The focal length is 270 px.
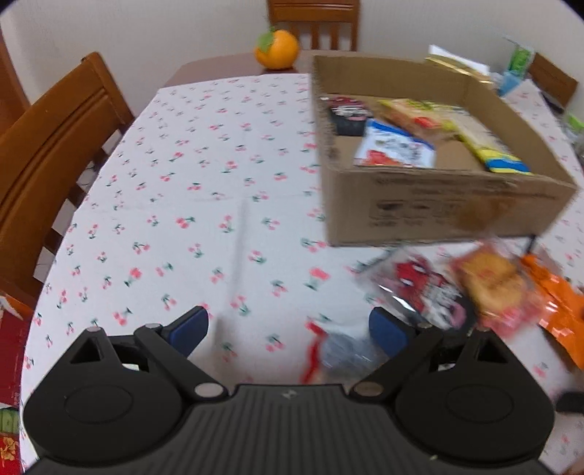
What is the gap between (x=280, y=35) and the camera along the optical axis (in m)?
0.363

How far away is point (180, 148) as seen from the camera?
28.6 cm

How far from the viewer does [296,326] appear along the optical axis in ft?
0.565

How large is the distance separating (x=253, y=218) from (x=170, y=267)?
79mm

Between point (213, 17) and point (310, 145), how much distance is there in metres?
1.095

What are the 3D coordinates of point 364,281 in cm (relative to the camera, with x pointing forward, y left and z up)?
(18.8, -5.4, -2.5)

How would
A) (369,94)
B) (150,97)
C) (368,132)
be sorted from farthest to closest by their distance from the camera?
(150,97) > (369,94) > (368,132)

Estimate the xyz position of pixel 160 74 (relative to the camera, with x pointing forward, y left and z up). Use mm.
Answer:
(1036, 632, 845)

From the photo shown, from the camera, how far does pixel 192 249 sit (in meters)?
0.208

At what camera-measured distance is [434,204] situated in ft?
0.528

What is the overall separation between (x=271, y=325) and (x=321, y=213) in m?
0.101

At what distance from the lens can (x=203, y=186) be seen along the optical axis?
0.247 meters

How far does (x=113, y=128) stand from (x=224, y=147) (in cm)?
26.7

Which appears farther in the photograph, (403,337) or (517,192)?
(517,192)

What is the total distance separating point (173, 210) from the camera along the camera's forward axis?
0.761 ft

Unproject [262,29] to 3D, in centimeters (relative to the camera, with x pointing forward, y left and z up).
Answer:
(89.7, 11.5, 93.7)

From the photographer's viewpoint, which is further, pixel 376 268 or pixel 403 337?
pixel 376 268

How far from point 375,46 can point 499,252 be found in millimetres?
1222

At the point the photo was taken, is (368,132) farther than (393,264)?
Yes

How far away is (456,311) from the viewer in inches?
5.97

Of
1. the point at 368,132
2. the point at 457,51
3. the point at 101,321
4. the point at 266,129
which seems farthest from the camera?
the point at 457,51

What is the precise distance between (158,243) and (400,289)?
19.1 centimetres

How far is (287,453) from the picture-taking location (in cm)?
4.0
